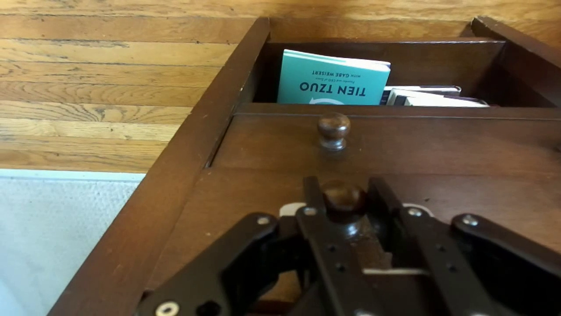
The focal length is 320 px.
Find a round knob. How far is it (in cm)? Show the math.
Pixel: (334, 124)
Endpoints: (333, 112), (333, 150)
Span in the image = 150 - 112 = 38 px
Real span ≈ 3.1 cm
Depth = focal length * real span / span in the image = 320 * 3.1 / 38 = 26.1 cm
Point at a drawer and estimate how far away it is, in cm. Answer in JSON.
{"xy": [406, 145], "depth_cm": 26.1}
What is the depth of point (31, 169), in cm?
98.6
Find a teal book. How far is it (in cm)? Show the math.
Pixel: (322, 79)
Endpoints: (280, 75), (383, 88)
Span in the image = sqrt((383 - 280)^2 + (88 - 75)^2) = 104 px
Real span ≈ 16.0 cm
Depth = focal length * real span / span in the image = 320 * 16.0 / 104 = 49.2 cm
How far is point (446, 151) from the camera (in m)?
0.252
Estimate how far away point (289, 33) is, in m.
0.692
